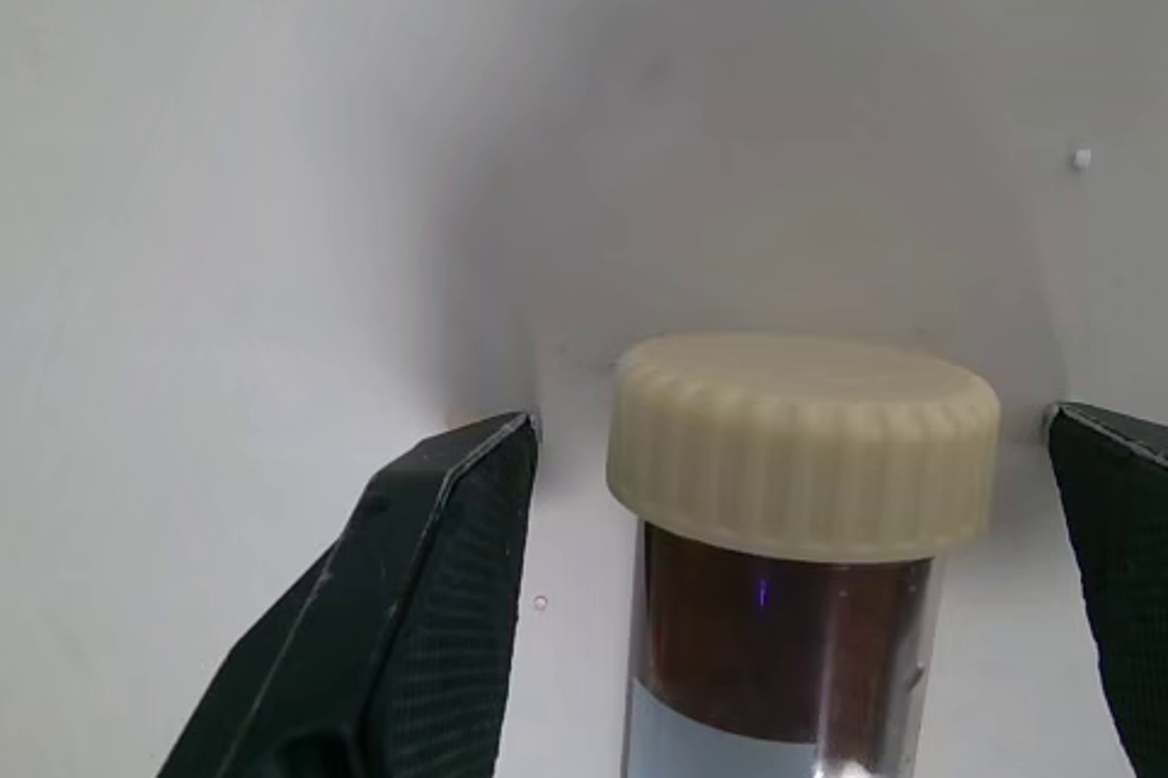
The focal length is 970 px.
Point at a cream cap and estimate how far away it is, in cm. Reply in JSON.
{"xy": [800, 447], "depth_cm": 7.4}
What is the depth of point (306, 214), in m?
0.100
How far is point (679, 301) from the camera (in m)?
0.099
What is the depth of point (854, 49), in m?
0.091
